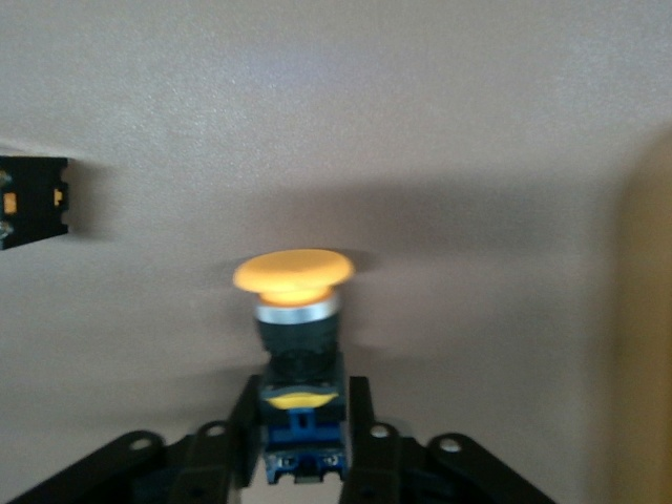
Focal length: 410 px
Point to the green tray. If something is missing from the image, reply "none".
none
